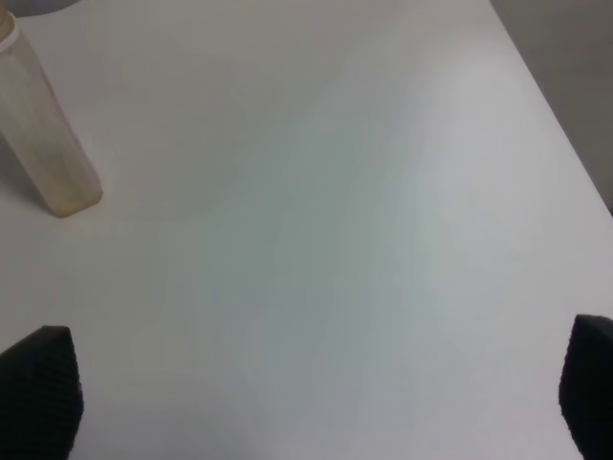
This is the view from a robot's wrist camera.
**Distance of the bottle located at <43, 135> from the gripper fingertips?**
Estimated at 40 centimetres.

